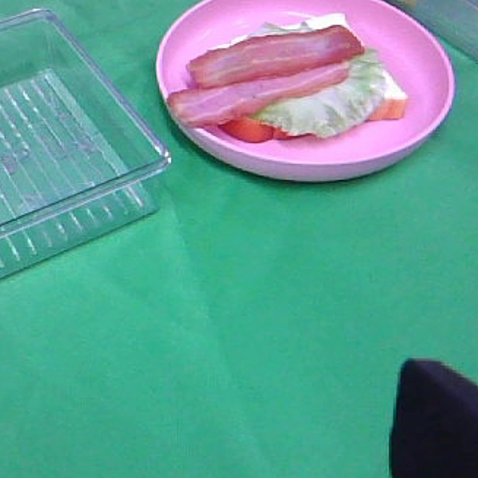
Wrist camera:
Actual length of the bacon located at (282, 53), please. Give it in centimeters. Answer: I'd put the bacon located at (282, 53) at 12.7 centimeters.
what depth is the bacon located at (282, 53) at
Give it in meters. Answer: The bacon located at (282, 53) sits about 0.527 meters away.
